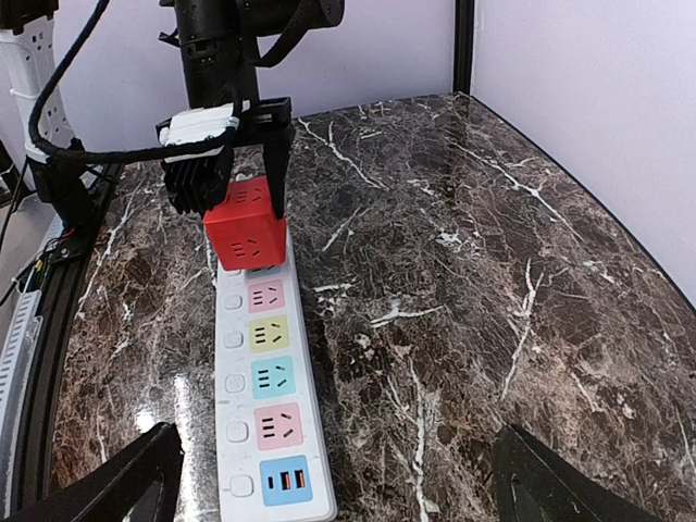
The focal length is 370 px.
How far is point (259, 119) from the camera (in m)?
0.257
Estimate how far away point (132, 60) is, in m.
0.551
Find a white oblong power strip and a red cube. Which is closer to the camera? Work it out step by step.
White oblong power strip: at (274, 473), depth ≈ 22.7 cm
Red cube: at (245, 231), depth ≈ 30.0 cm
Comparison: 22.7 < 30.0
Answer: white oblong power strip
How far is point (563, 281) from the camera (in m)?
0.348
